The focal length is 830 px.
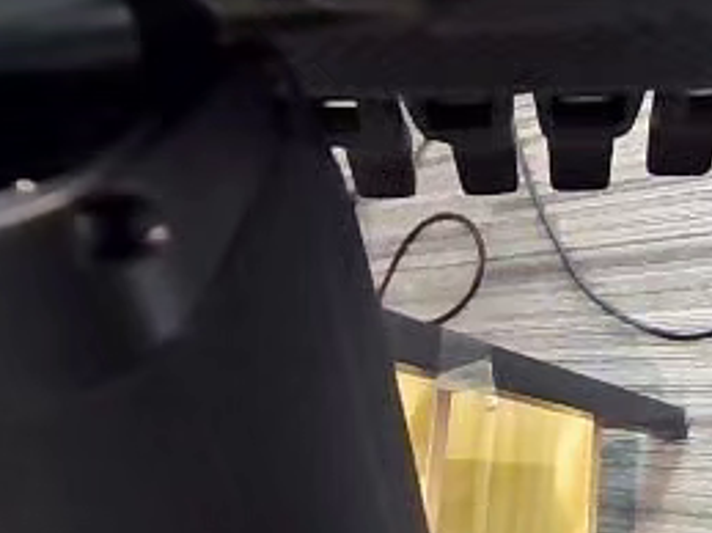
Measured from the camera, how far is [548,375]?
0.49 m

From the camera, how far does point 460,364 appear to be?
16.52 inches

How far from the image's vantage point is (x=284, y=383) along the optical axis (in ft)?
0.18

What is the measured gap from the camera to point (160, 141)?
5.0cm

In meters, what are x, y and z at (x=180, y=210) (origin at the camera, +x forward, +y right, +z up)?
(0.050, -0.010, 0.003)

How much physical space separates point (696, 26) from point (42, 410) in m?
0.05

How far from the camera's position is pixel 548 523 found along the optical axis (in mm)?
560

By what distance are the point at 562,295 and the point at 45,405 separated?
0.71 m

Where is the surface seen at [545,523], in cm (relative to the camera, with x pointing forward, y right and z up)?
(55.8, 13.1, -18.0)

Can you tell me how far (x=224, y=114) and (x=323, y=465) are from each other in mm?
24

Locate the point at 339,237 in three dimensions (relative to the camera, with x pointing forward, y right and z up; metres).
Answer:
(0.063, -0.001, 0.002)

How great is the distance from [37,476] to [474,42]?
0.04 meters

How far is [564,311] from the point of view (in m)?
0.72

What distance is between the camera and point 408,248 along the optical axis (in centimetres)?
87.6

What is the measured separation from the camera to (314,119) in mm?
66

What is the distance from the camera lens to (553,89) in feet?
0.23
